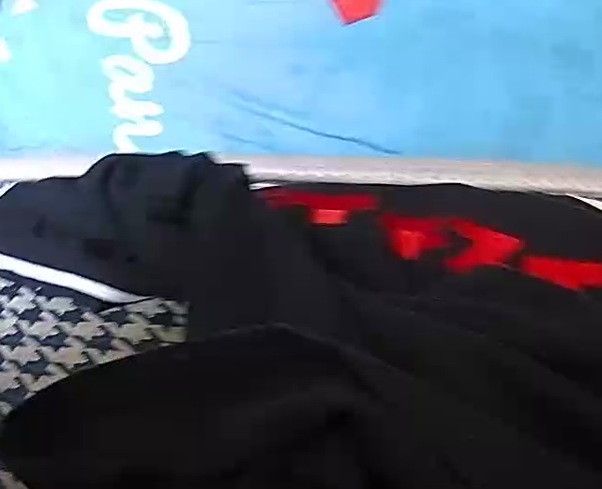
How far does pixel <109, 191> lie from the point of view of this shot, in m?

0.363

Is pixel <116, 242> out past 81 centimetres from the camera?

no

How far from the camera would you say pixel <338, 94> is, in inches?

20.6

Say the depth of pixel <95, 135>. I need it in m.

0.542

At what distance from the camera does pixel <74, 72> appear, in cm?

53.6

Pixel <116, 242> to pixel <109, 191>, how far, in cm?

3.2

